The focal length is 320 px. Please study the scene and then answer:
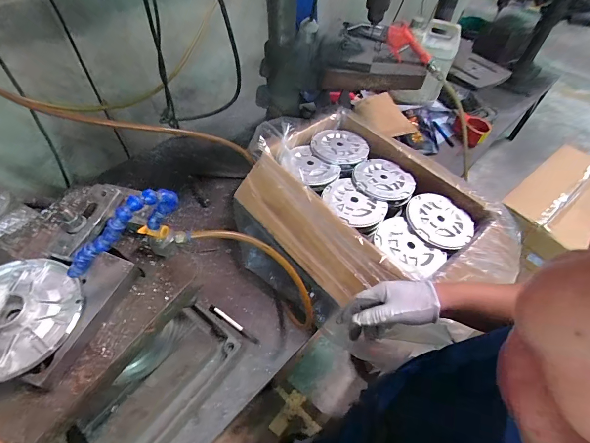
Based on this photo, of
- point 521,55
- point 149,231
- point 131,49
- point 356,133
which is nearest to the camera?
point 149,231

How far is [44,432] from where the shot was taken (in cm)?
32.0

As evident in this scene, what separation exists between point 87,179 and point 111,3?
0.55 metres

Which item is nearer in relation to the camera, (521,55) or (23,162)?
(23,162)

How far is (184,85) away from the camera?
1.22 m

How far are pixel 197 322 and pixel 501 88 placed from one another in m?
1.71

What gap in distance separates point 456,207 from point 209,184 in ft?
2.16

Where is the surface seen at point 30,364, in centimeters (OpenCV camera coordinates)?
(-27.2, 14.7, 32.7)

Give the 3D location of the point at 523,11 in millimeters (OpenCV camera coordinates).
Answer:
(1039, -956, 1449)

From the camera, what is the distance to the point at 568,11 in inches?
52.06

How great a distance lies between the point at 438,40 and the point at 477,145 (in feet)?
1.14

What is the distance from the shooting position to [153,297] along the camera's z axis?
404 mm

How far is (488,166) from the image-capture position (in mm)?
1841

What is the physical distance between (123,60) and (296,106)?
0.59m

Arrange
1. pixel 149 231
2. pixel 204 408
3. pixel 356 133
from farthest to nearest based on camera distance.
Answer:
pixel 356 133, pixel 204 408, pixel 149 231

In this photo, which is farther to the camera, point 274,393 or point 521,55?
point 521,55

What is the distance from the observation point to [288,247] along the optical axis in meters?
0.65

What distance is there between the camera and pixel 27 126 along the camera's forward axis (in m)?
0.90

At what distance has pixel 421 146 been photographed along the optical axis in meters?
1.01

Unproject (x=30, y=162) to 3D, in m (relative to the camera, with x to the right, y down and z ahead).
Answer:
(-0.810, -0.181, 0.973)

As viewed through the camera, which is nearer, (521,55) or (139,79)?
(139,79)

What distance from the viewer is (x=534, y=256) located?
908 mm

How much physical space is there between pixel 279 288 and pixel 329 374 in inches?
27.54
